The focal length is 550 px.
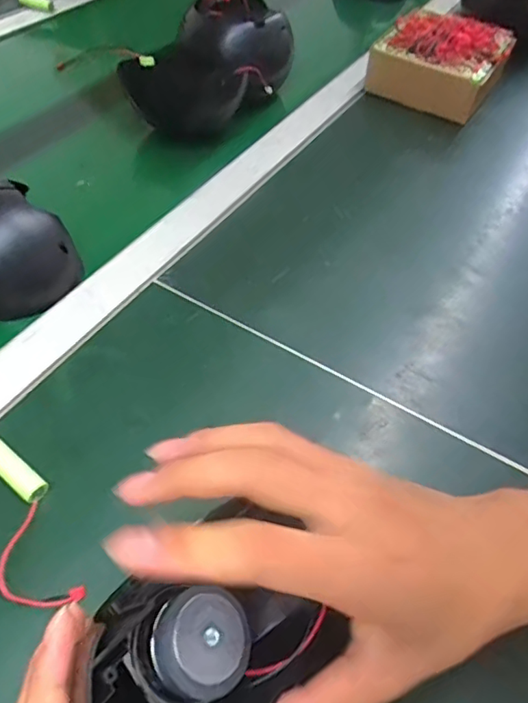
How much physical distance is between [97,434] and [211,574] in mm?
199

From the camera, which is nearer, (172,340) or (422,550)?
(422,550)

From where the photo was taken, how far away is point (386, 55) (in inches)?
25.49

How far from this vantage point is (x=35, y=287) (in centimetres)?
42.9

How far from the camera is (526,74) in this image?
0.895 m

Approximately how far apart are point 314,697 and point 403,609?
0.055 metres

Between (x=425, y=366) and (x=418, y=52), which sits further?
(x=418, y=52)

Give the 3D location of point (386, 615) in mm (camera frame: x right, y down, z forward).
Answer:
(46, 99, 205)

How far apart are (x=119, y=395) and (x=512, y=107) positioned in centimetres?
91.3

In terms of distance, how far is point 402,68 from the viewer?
643 millimetres

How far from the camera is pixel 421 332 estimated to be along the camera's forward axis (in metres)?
0.435

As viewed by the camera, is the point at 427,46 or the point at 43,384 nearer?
the point at 43,384

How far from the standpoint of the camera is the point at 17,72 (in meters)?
0.802

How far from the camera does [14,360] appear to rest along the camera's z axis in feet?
1.272

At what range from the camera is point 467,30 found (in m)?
0.661

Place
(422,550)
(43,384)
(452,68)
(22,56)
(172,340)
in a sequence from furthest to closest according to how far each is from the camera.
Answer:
1. (22,56)
2. (452,68)
3. (172,340)
4. (43,384)
5. (422,550)

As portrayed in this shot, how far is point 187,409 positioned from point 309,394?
0.289 feet

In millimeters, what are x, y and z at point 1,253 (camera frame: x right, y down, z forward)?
(-197, -74, 412)

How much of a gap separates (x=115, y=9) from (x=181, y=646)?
1048 millimetres

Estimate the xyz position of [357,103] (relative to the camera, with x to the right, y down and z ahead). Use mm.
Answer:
(114, -301, 663)

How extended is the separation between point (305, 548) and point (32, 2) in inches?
34.26

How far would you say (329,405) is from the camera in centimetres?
39.0

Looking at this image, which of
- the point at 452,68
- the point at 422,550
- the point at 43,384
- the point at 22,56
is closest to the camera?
the point at 422,550
